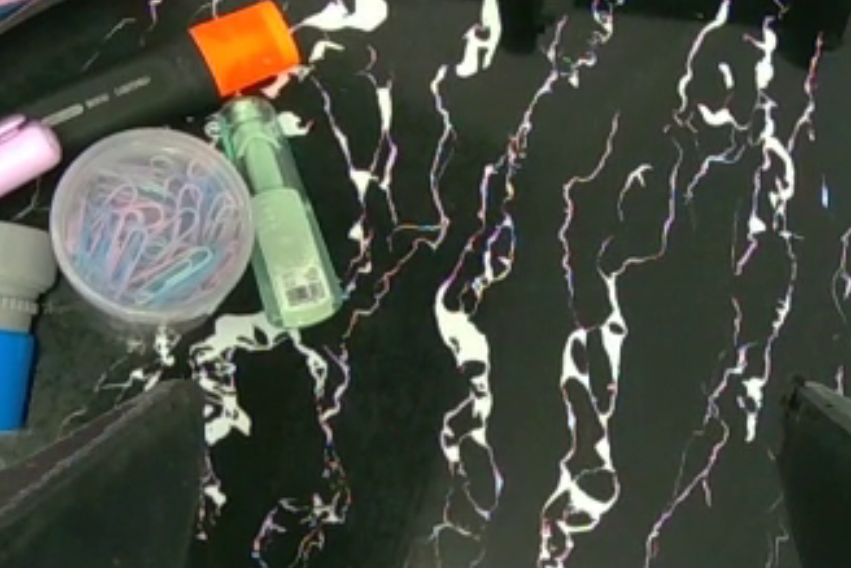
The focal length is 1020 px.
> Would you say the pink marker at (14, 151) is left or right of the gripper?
Left.
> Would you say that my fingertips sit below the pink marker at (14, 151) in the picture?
Yes.
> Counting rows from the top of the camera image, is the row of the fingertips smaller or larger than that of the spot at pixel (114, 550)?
Smaller.
